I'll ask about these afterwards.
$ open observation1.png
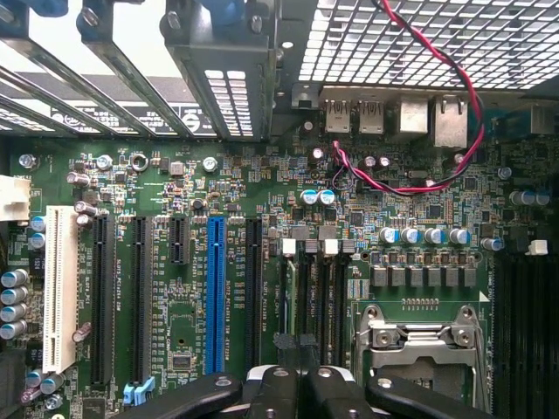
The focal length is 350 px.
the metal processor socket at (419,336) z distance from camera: 19.3 cm
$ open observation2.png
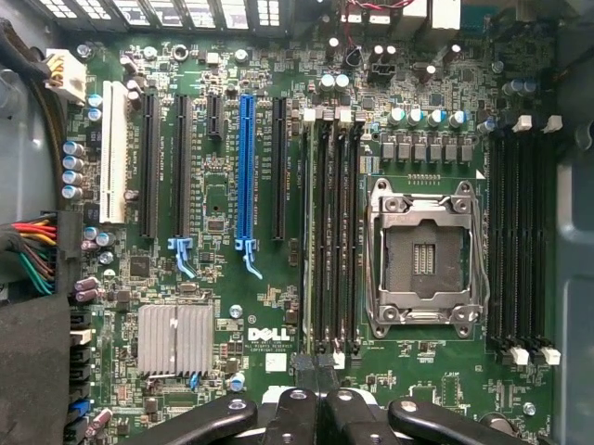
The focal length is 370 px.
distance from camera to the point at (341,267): 23.6 cm
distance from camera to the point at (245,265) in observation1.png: 19.1 cm
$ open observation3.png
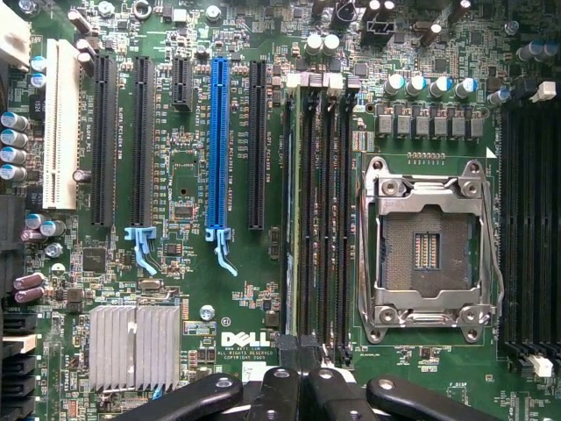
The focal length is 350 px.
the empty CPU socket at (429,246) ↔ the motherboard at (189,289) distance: 13.6 cm
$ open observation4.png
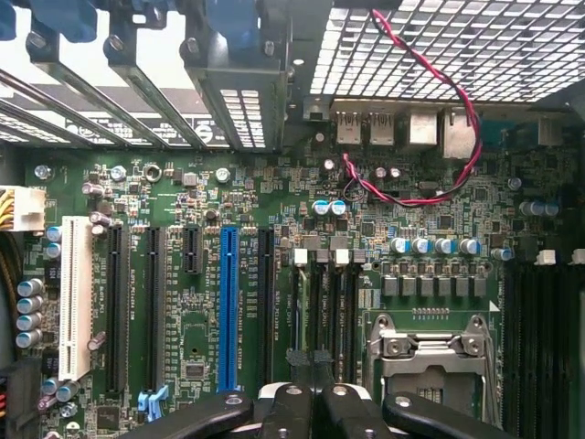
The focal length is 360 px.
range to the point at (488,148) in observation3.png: 19.8 cm
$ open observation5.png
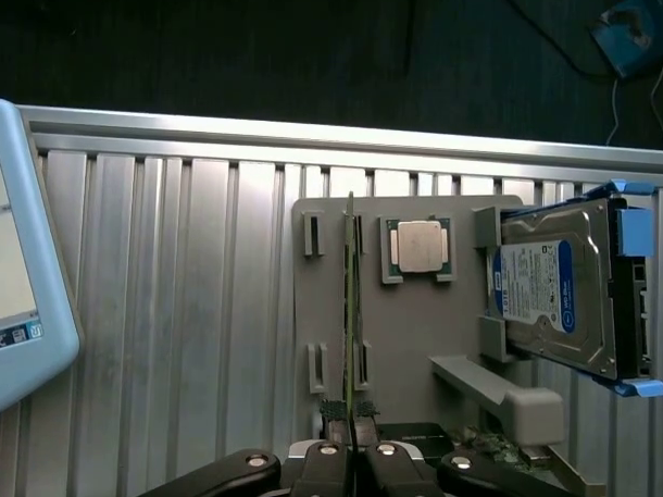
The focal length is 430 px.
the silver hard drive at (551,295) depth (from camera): 28.3 cm
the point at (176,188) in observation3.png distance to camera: 19.0 cm
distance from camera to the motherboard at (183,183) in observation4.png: 20.5 cm
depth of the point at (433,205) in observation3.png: 19.2 cm
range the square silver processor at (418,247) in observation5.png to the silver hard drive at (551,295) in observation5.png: 11.2 cm
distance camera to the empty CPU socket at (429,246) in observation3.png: 19.4 cm
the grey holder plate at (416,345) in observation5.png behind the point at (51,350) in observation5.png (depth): 6.3 cm
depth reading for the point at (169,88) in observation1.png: 19.0 cm
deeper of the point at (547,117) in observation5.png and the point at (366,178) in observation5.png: the point at (547,117) in observation5.png
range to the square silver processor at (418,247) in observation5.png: 36.1 cm
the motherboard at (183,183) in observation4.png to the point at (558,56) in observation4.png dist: 17.9 cm
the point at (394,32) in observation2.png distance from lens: 23.4 cm
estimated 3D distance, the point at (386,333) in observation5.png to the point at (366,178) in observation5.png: 13.7 cm
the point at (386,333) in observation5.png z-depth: 36.8 cm
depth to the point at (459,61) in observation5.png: 129.3 cm
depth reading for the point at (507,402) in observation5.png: 24.4 cm
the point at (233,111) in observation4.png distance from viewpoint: 13.2 cm
